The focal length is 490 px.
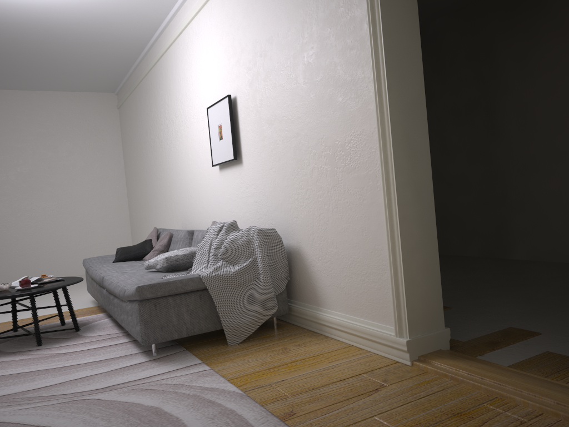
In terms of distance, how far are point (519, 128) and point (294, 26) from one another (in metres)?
3.50

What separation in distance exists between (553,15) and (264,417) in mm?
5169

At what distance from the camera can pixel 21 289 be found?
3904mm

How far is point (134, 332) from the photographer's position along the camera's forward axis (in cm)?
329

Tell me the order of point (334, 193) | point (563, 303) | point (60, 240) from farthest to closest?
point (60, 240), point (563, 303), point (334, 193)

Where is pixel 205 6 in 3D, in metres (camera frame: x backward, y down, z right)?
(-4.76, -2.01, -0.95)

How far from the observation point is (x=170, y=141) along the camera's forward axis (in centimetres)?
624

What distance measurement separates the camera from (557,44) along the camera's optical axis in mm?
5249

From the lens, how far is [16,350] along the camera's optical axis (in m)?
3.70

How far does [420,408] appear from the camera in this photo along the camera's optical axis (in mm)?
2113

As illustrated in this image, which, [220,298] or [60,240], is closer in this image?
[220,298]

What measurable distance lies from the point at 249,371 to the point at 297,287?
0.99 meters

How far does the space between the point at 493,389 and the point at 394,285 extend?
72 cm

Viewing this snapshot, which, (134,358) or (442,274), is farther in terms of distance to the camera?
(442,274)

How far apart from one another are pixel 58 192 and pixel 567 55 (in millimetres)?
7852

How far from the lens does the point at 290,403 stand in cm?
229

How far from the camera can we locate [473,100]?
20.6 feet

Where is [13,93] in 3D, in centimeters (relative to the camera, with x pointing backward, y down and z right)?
(-818, -201, -484)

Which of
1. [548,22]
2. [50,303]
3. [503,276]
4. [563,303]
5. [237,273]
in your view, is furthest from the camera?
[50,303]

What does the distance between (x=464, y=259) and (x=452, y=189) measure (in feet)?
3.29

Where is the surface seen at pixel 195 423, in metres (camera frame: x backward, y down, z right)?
(-2.15, 0.91, -0.47)

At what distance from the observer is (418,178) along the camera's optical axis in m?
2.70

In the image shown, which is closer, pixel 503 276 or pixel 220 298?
pixel 220 298
